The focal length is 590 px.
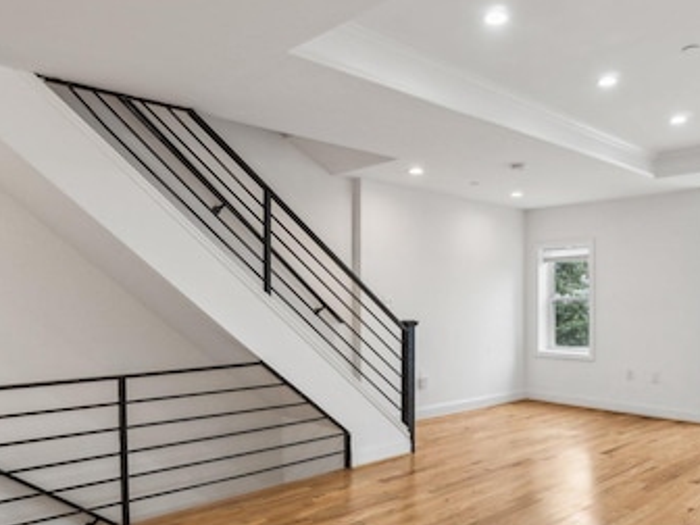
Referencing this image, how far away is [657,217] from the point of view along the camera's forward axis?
21.0 feet

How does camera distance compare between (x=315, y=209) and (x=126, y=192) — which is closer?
(x=126, y=192)

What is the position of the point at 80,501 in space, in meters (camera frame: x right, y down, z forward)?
(-1.97, 1.78, 4.46)

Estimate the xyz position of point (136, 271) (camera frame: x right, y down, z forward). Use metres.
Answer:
(-1.34, 0.08, 3.90)

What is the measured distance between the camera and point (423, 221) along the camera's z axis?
6583 mm

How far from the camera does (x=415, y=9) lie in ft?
10.00

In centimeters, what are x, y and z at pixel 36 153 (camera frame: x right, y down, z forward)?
(-163, -56, 334)

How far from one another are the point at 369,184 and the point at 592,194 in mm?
2594

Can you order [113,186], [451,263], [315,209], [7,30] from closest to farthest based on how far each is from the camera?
1. [7,30]
2. [113,186]
3. [315,209]
4. [451,263]

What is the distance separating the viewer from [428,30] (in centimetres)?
326

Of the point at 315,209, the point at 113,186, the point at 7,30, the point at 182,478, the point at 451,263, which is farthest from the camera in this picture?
the point at 451,263

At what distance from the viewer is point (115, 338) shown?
4.52 metres

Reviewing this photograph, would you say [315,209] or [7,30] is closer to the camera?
[7,30]

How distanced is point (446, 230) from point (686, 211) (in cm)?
265

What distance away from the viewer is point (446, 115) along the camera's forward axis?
3.89 metres

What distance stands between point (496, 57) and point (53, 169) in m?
2.57

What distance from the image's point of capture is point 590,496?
369cm

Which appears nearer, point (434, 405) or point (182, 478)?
point (182, 478)

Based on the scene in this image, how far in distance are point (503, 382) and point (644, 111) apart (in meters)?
4.04

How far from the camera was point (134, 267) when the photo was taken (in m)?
3.84

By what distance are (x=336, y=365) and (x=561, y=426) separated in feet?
9.44

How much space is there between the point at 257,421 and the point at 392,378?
5.04 ft

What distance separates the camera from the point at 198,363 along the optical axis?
486 centimetres
